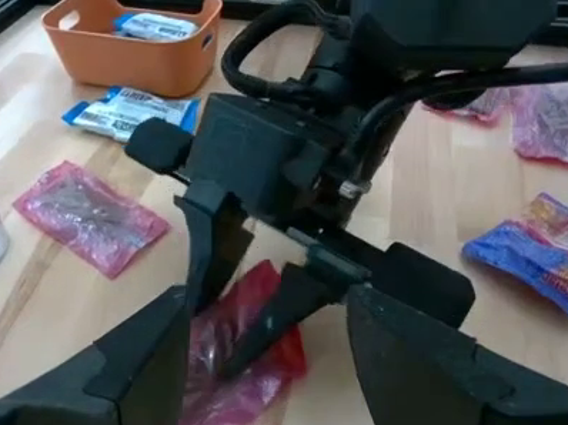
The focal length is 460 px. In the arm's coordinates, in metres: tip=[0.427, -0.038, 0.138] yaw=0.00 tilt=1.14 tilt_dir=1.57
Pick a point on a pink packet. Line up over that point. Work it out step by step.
Pink packet: at (73, 206)
Where the gripper would land: below the image
Offset right in the image ≈ -0.122 m
Offset up in the image ≈ 0.181 m
Image right, in the arm's axes = (cos(yaw), sin(yaw)) = (cos(0.00), sin(0.00)) = (1.000, 0.000)
Image up, in the arm's axes = (-sin(yaw), cos(yaw)) = (0.000, 1.000)
Move = offset right · image right + offset up · image up = -0.122 · (1.000, 0.000) + 0.181 · (0.000, 1.000) = (-0.122, 0.181) m
Goal = tip + move = (0.427, -0.038) + (-0.122, 0.181) = (0.305, 0.143) m
Distance to move = √((-0.122)² + 0.181²) = 0.218 m
Lined up to begin with (within 0.02 m)? 0.218 ≥ 0.02, so no
